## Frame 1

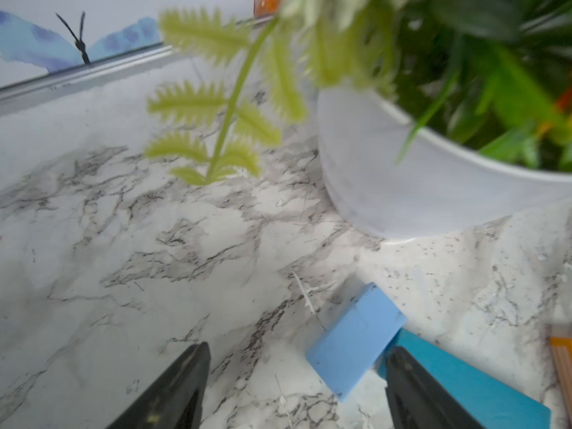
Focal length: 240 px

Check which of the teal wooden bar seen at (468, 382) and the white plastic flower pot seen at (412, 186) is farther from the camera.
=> the teal wooden bar
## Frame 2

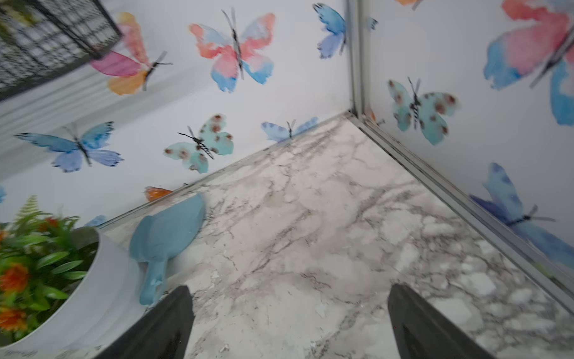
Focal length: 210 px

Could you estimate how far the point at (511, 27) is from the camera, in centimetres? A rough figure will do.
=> ~21 cm
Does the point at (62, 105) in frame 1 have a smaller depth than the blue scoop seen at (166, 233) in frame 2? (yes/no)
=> yes
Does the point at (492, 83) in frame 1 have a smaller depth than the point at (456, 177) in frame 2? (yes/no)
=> yes
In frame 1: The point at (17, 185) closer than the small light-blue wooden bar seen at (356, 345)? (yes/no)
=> no
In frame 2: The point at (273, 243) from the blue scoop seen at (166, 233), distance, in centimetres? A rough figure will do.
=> ~22 cm
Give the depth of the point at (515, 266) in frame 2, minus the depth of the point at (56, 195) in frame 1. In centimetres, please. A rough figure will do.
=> 5 cm
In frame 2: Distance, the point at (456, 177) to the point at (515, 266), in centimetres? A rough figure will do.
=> ~15 cm
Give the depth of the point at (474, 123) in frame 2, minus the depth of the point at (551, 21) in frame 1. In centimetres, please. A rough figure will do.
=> 22 cm
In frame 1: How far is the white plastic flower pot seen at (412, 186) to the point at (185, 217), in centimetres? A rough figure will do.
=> ~15 cm
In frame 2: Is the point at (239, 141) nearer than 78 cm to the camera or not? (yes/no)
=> yes
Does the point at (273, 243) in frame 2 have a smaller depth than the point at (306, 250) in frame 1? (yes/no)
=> no
